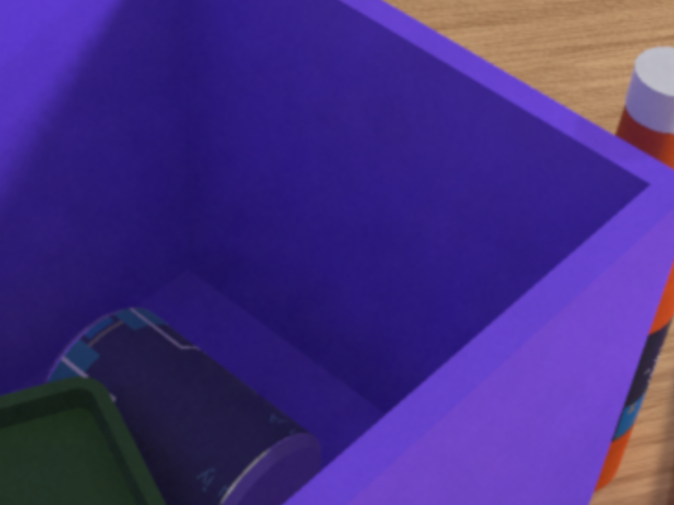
The camera is separated from the can seen at (194, 428) by 0.57 m.
The distance between the lens and the spot at pixel (161, 470) is 0.57 m.
From where the picture was taken, the spot at pixel (17, 306) is about 0.64 m away.
The distance from the camera to the spot at pixel (118, 351) comes out to 0.60 m.
Of the spot at pixel (468, 445) and the spot at pixel (319, 282), the camera is farther from the spot at pixel (319, 282).
The distance from the can seen at (194, 428) to the spot at pixel (17, 306) is 0.12 m.
The spot at pixel (129, 422) is at a depth of 0.58 m.
